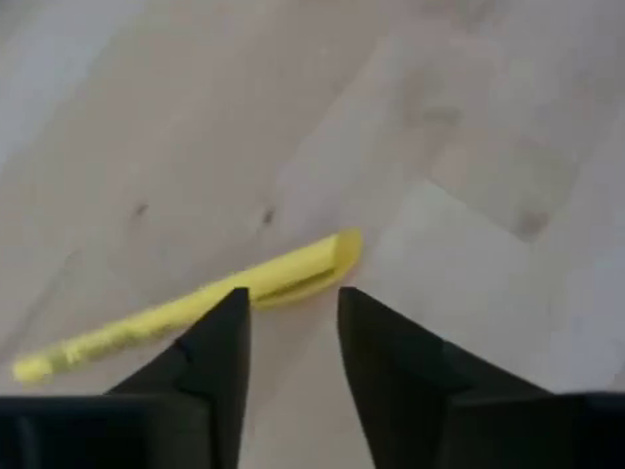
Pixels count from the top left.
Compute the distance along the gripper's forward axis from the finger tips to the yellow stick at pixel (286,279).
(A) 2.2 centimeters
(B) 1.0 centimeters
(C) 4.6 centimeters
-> (C) 4.6 centimeters
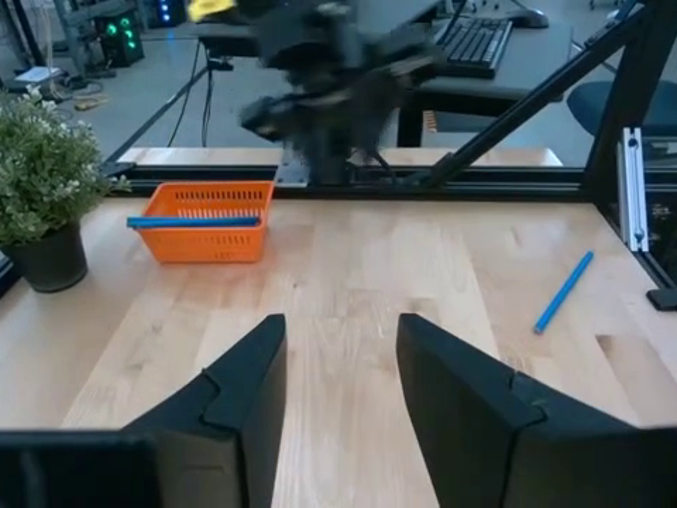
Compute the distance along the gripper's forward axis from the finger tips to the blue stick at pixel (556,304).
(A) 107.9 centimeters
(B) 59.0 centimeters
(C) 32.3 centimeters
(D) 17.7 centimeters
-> (C) 32.3 centimeters
